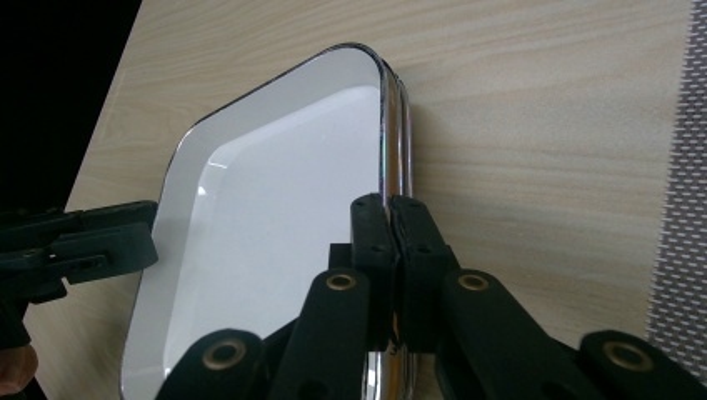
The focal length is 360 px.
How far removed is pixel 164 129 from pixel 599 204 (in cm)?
30.9

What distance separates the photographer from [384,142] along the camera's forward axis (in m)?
0.109

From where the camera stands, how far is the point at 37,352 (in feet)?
1.076

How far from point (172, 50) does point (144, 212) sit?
20.4 centimetres

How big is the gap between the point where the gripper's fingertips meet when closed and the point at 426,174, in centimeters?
4.6

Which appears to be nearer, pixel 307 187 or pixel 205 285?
pixel 307 187

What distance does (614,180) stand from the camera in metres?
0.110

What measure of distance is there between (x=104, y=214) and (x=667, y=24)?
0.854ft

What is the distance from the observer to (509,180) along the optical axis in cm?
12.8

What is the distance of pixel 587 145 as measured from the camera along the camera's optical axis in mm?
117

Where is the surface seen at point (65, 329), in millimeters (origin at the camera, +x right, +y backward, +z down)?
(-245, -307, 110)

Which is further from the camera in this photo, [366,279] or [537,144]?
[537,144]

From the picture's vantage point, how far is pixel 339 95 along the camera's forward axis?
177 mm

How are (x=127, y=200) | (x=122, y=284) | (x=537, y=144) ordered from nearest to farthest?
(x=537, y=144) < (x=122, y=284) < (x=127, y=200)

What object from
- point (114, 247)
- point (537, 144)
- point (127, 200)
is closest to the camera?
point (537, 144)

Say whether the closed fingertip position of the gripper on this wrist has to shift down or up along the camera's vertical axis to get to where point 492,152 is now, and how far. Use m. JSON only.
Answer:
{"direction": "up", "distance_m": 0.026}

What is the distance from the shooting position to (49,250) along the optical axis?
168 millimetres

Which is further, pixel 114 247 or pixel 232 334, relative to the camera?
pixel 114 247

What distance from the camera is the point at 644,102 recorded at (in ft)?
0.364

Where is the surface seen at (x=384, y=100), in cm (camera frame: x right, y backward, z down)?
(1.0, -11.3, -3.1)

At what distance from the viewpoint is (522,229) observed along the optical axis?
122 mm

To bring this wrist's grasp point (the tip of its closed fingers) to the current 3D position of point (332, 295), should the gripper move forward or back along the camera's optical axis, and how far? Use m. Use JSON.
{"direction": "back", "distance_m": 0.046}

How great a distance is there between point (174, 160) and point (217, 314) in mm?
91

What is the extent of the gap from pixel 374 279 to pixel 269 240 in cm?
11.7

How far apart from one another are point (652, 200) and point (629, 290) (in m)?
0.027

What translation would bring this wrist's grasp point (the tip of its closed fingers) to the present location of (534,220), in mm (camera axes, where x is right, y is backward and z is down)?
(52, -8, -2)

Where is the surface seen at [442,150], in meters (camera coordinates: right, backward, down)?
(0.037, -0.147, -0.020)
